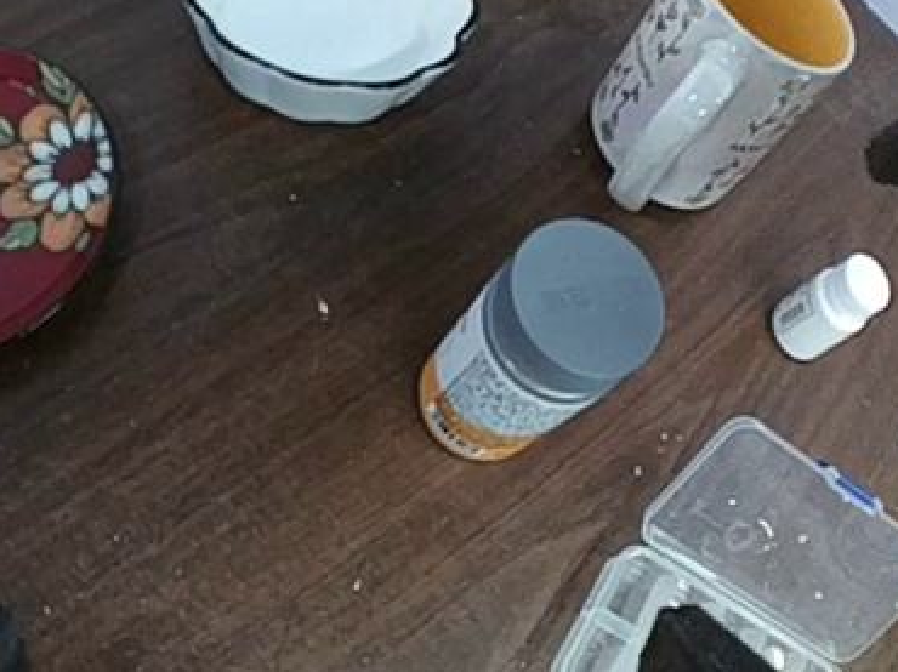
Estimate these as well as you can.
> Which vertical direction in the image takes the gripper toward the white bowl at [333, 8], down or up?
(A) down
(B) up
(B) up
> Does pushing the gripper 26 cm ahead make its fingertips undershoot the white bowl at [333, 8]?
(A) Yes
(B) No
(A) Yes
